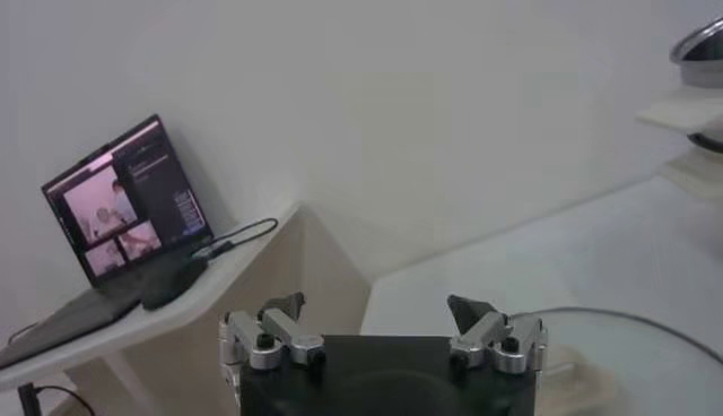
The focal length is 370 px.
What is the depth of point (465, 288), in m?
0.554
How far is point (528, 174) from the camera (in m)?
0.618
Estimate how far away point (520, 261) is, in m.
0.550
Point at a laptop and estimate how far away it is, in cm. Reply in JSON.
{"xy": [121, 198], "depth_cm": 75.3}
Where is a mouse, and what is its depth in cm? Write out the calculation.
Position in the image: (166, 286)
Edges: (142, 300), (206, 266)
Apparent size = sqrt((206 - 142)**2 + (300 - 266)**2) = 72 px
Physical size ~ 8.7 cm
Distance from the camera = focal length * physical size / apparent size = 370 * 8.7 / 72 = 44.7 cm
